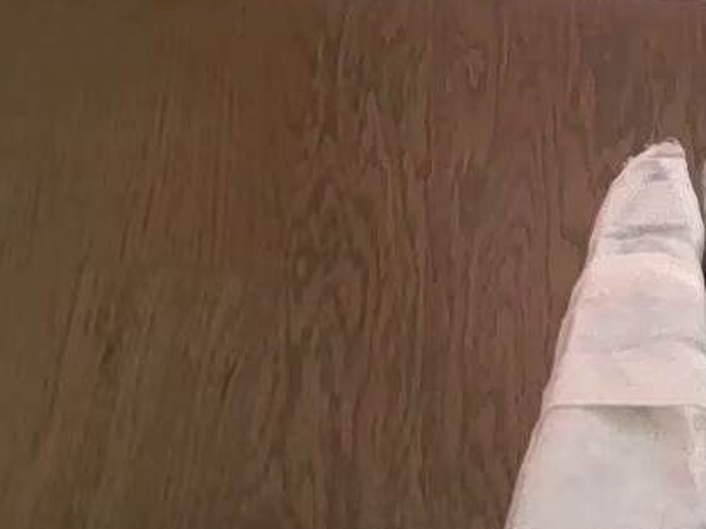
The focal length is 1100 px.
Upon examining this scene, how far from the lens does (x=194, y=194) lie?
74.3 centimetres

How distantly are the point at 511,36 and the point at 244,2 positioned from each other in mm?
184

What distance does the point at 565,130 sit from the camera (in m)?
0.706

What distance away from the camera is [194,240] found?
734 mm

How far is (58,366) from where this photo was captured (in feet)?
2.390

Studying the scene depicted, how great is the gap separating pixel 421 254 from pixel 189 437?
178mm

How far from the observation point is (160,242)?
739mm

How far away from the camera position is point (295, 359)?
2.299 ft

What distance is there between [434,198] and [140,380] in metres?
0.213

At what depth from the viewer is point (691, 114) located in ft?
2.269

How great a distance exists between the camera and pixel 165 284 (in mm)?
730

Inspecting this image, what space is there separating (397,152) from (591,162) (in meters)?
0.127

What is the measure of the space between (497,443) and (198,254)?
0.226 meters

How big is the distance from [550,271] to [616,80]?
138 millimetres

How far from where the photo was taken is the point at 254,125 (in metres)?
0.749

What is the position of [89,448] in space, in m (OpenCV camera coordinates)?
(-0.153, 0.110, 0.710)

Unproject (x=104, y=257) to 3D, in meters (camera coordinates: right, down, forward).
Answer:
(-0.151, -0.005, 0.743)

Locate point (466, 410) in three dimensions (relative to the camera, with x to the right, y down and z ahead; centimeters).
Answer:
(7.1, 8.9, 67.1)
